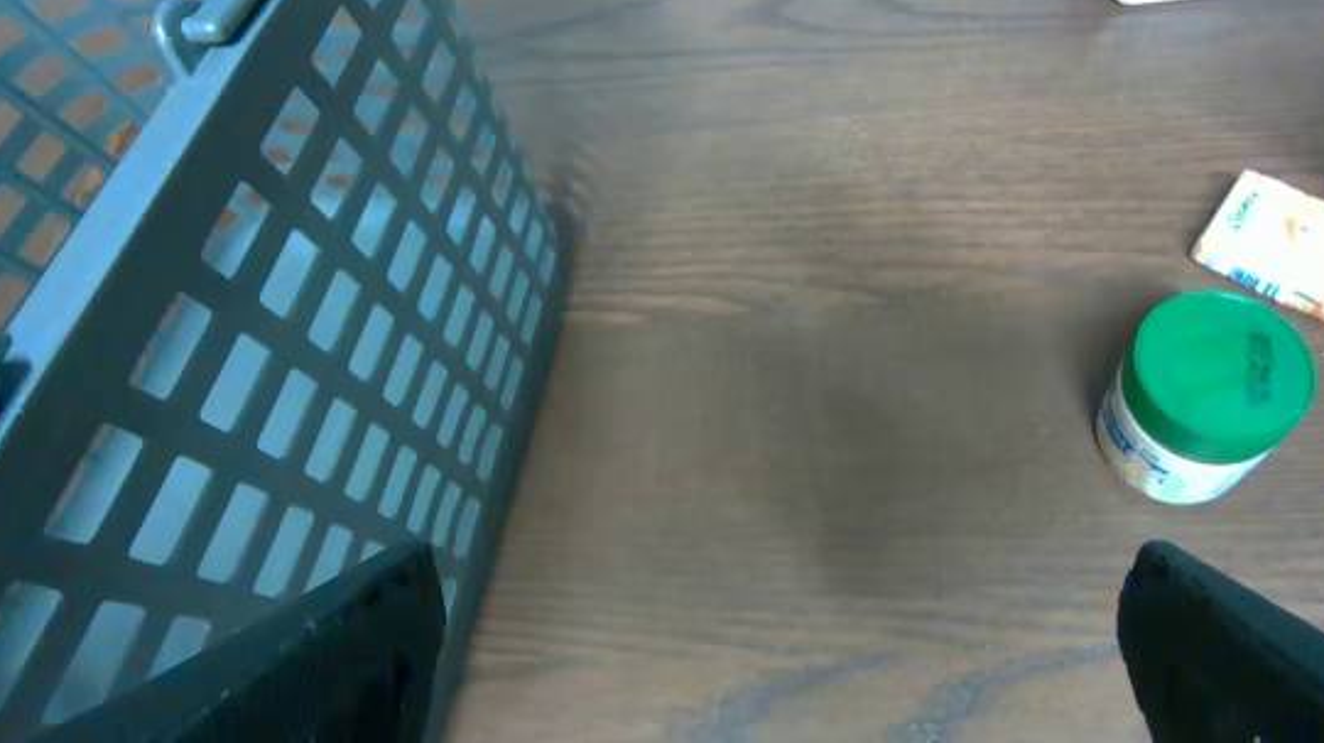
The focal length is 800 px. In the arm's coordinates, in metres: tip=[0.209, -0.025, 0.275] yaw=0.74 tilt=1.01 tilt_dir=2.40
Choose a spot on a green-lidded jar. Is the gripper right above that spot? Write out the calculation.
Green-lidded jar: at (1207, 400)
Where the gripper would land: (871, 732)
Offset right in the picture: about 0.137 m
Offset up in the picture: about 0.106 m
Picture right, in the arm's axes = (cos(yaw), sin(yaw)) = (cos(0.74), sin(0.74)) = (0.738, 0.674)
Picture up, in the arm's axes = (-sin(yaw), cos(yaw)) = (-0.674, 0.738)
Move = offset right * picture right + offset up * picture up = 0.137 * (0.738, 0.674) + 0.106 * (-0.674, 0.738) = (0.030, 0.171) m
Target = tip + move = (0.209, -0.025) + (0.030, 0.171) = (0.239, 0.146) m
Distance to move = sqrt(0.030^2 + 0.171^2) = 0.174 m
Lined up (within 0.02 m)? 0.174 >= 0.02, so no
